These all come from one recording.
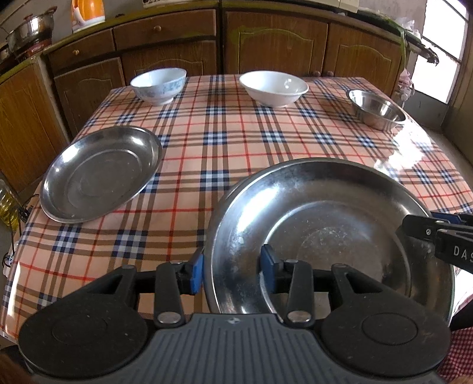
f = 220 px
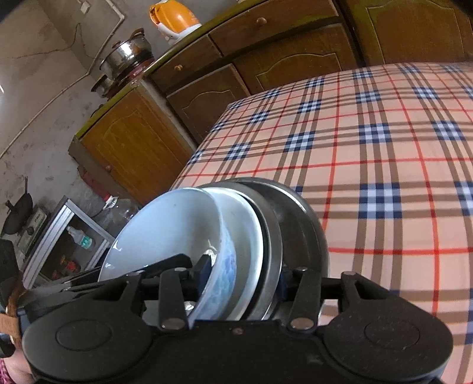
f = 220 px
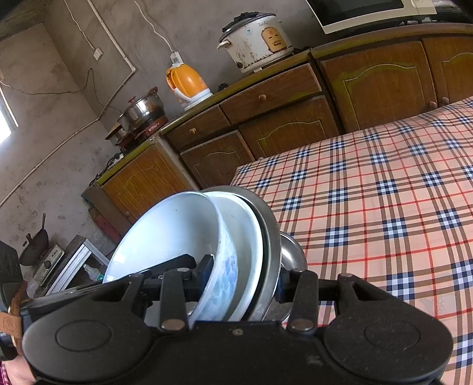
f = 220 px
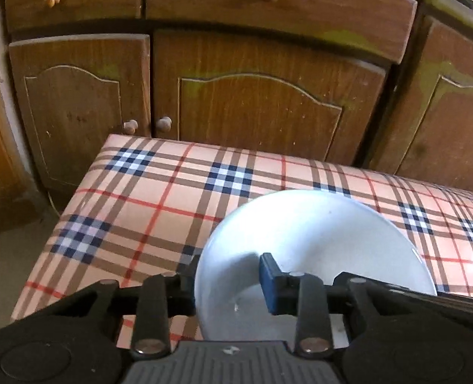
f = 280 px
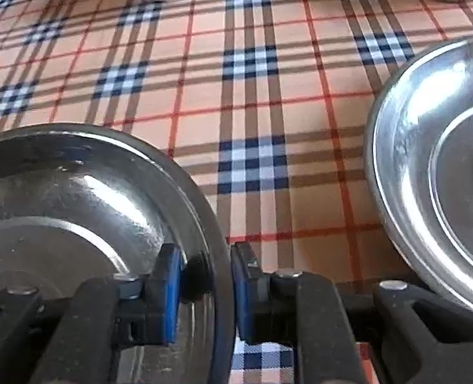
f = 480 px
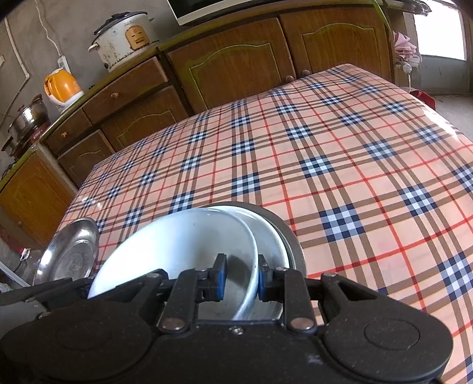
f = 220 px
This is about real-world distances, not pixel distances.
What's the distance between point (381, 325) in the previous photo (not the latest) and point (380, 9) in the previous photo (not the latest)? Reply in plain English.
It comes to 34.3cm.
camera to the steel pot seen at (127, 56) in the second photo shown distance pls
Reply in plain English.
Looks like 78.7cm.
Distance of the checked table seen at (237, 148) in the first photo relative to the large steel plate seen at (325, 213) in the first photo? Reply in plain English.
Close to 19.7cm.
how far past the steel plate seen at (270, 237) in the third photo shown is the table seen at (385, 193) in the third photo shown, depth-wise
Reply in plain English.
About 22.3cm.
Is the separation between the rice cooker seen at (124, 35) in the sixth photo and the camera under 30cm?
No.
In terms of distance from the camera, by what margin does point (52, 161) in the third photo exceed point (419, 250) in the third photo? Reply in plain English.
117.5cm.
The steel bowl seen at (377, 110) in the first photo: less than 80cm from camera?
Yes.
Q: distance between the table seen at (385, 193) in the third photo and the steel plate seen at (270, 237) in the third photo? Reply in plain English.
Approximately 33.7cm.
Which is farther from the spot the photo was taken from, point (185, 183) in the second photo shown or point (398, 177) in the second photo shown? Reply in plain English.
It's point (185, 183) in the second photo shown.
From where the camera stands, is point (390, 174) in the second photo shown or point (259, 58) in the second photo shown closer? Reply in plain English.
Should be point (390, 174) in the second photo shown.
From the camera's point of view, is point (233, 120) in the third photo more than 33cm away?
Yes.
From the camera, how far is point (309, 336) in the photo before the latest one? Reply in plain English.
It's about 7.5cm away.
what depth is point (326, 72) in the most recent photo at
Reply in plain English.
The depth is 52.7cm.
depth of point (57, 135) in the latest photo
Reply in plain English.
Depth: 72.5cm.
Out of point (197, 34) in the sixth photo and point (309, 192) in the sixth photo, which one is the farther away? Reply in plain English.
Point (197, 34) in the sixth photo lies farther out.
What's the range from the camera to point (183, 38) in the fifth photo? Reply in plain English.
That's 37.9cm.
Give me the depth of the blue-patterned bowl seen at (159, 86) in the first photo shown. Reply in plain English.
I'd estimate 38.4cm.
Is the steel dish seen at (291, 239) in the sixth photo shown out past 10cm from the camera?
Yes.
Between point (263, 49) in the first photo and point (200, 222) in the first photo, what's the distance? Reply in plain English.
It's about 70.0cm.
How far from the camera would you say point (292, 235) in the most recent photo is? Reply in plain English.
Estimated at 15.3cm.
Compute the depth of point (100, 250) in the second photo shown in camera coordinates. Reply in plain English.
It's roughly 112.7cm from the lens.
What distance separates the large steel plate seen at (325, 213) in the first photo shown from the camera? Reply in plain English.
19.7cm.
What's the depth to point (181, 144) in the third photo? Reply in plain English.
Approximately 100.8cm.
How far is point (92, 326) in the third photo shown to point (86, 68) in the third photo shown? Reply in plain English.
Approximately 232.6cm.
